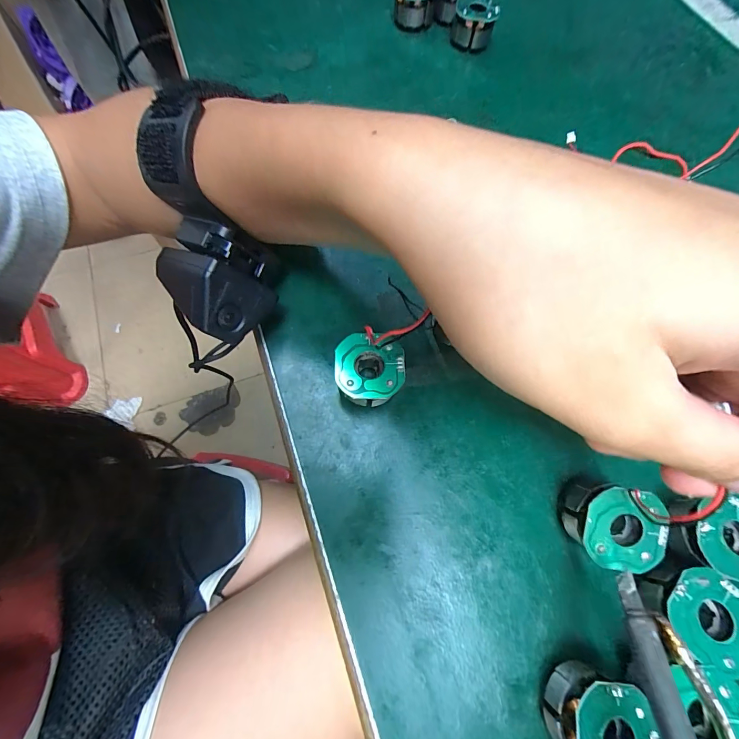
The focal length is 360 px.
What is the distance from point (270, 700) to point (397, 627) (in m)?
0.122

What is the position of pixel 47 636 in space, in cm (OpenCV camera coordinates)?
(-18.6, 15.3, 20.5)

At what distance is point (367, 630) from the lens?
13.7 cm

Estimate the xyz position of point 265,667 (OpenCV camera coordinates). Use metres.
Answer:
(-0.060, 0.171, 0.205)

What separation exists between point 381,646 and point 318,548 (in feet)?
0.138

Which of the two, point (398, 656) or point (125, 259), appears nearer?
point (398, 656)

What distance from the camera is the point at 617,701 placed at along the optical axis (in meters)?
0.115

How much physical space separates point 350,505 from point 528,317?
0.387 ft

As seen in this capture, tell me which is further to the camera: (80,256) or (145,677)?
(80,256)

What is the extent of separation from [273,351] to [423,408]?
80 millimetres

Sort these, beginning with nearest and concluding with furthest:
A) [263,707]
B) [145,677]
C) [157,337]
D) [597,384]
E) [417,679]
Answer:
[597,384] < [417,679] < [263,707] < [145,677] < [157,337]

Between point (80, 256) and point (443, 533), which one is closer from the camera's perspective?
point (443, 533)

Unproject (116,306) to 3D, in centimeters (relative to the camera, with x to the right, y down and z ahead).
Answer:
(-73.1, -18.2, 103.1)

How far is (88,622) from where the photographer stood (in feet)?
0.746

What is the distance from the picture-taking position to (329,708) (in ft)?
0.640

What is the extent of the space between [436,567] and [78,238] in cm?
26.4

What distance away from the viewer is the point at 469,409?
17.0 centimetres

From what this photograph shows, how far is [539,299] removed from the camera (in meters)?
0.064

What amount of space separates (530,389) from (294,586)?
0.225 m

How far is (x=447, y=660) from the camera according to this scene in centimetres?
13.6

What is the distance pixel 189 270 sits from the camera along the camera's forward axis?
0.490 ft

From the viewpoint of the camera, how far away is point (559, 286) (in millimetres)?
63

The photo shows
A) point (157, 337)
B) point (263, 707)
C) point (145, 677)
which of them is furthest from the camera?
point (157, 337)
